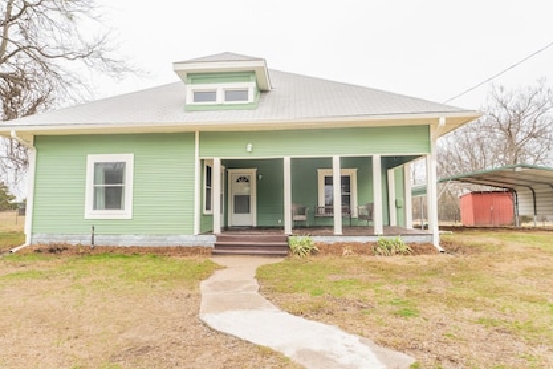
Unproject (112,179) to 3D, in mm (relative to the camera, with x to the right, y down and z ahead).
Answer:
(-4648, -128, 9759)

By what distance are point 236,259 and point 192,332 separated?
15.2 feet

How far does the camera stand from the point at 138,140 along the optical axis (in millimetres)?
9767

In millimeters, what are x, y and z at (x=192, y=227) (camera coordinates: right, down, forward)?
(-2288, 1171, 9505)

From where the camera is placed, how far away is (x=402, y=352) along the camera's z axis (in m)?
3.28

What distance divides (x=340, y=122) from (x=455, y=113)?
2816 mm

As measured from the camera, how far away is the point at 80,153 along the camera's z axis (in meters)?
9.73

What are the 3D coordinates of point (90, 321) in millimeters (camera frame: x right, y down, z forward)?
(-2205, 1625, 4088)

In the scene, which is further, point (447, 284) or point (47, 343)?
point (447, 284)

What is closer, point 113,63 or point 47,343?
point 47,343

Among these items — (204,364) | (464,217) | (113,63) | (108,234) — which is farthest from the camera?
(464,217)

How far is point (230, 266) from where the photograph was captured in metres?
7.63

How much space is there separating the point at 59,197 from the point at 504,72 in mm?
15745

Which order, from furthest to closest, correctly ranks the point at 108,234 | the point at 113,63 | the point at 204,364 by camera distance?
1. the point at 113,63
2. the point at 108,234
3. the point at 204,364

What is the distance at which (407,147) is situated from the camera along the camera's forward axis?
9.61 meters

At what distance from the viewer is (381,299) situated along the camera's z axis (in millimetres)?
5107

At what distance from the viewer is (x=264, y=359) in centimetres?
312

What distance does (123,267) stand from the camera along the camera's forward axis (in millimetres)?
7345

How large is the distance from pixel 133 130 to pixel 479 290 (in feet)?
28.4

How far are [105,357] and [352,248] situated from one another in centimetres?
687

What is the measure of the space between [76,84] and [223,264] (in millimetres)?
10648

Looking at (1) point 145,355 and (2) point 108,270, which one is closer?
(1) point 145,355

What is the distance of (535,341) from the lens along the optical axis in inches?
142
